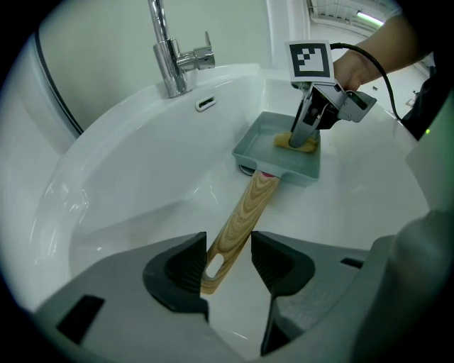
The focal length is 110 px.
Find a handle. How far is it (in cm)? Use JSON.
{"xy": [232, 237], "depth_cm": 9.7}
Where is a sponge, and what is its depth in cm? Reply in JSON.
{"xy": [281, 140], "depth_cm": 20.6}
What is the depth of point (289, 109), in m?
0.290
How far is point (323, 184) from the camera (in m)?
0.178
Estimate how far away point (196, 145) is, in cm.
17.7
